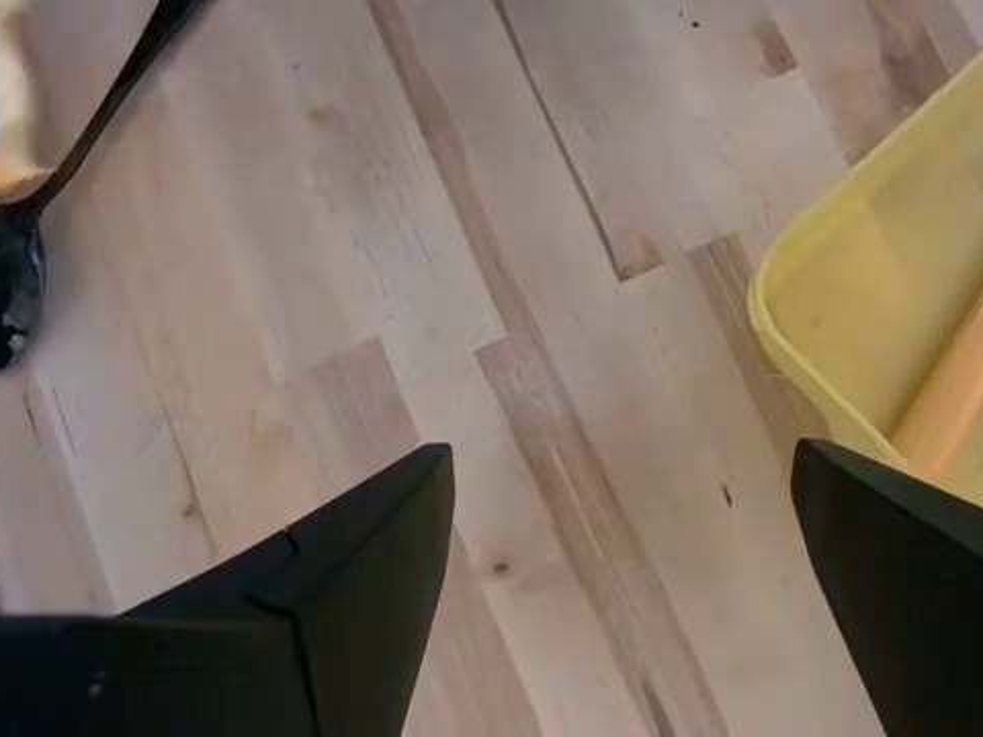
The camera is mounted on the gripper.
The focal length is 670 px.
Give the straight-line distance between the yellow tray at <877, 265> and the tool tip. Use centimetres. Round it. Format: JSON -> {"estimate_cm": 16}
